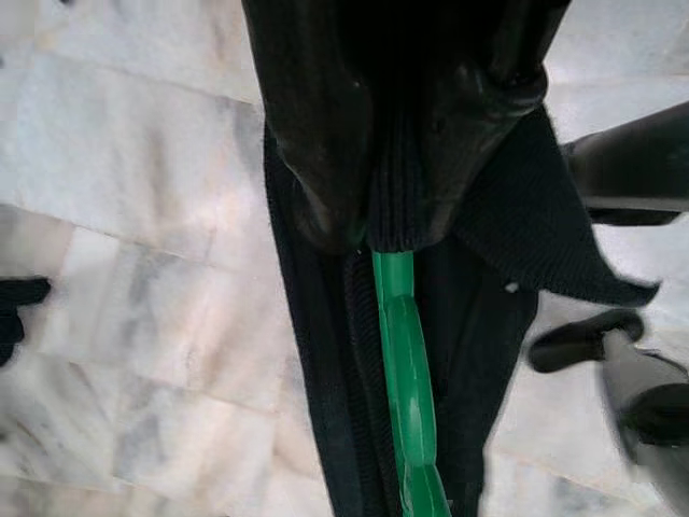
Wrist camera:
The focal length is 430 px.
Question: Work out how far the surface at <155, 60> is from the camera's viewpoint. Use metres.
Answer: 0.783 metres from the camera.

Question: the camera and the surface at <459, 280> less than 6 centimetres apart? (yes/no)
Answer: no

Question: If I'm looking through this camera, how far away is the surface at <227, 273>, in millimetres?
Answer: Roughly 825 millimetres.

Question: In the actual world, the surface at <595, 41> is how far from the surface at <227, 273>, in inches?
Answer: It's about 28.8 inches.

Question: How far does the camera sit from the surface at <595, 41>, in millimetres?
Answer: Somewhere near 659 millimetres.

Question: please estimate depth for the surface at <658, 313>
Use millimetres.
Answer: It's roughly 700 millimetres from the lens.

